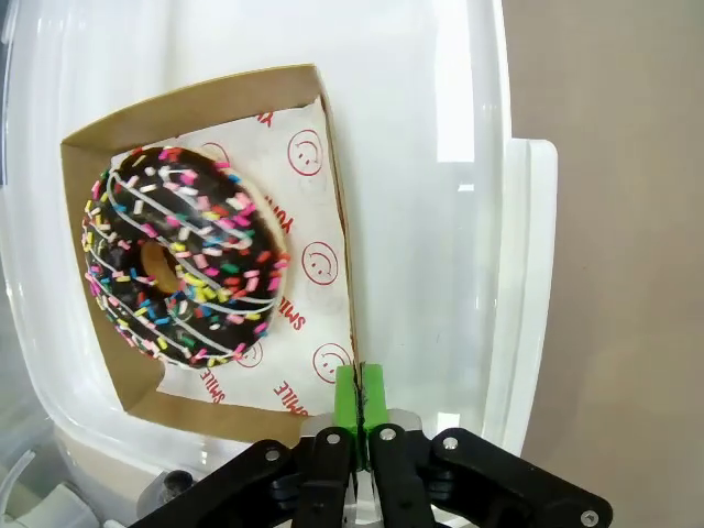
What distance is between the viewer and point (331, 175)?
152 millimetres

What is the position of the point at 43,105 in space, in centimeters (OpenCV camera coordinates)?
(-19.6, -10.4, 18.3)

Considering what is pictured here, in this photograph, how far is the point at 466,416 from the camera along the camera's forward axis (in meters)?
0.16

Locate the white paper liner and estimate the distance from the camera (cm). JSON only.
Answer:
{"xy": [314, 208], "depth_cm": 15.8}

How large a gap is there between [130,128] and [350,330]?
0.12 metres

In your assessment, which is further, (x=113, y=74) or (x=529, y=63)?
(x=113, y=74)

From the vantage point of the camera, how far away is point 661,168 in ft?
0.43

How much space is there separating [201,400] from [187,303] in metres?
0.07

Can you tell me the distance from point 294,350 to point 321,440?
69 millimetres

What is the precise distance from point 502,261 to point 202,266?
103 mm

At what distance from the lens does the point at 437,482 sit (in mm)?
94

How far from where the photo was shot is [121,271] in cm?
13.7

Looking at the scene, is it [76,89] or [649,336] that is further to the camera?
[76,89]

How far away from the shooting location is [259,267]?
136mm

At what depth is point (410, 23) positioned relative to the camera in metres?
0.13

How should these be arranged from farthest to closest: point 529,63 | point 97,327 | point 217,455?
point 217,455, point 97,327, point 529,63

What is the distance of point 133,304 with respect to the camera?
5.51 inches

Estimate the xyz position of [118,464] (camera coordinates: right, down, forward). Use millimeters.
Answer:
(-178, 150, 242)

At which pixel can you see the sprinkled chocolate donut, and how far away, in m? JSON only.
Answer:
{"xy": [182, 259], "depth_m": 0.130}
